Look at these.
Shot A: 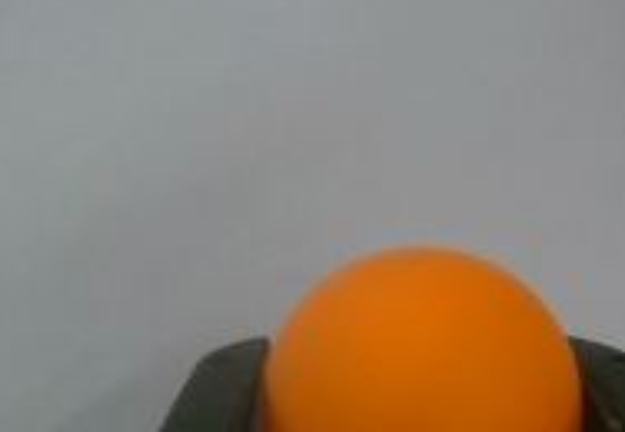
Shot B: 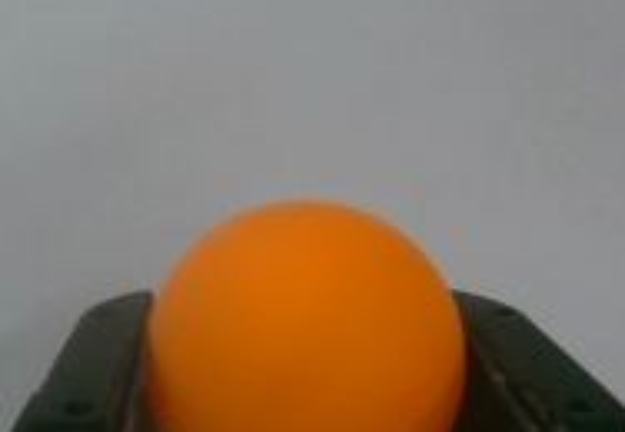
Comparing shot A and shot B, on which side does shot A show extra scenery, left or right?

Left.

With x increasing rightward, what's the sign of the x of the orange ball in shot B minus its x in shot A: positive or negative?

Negative.

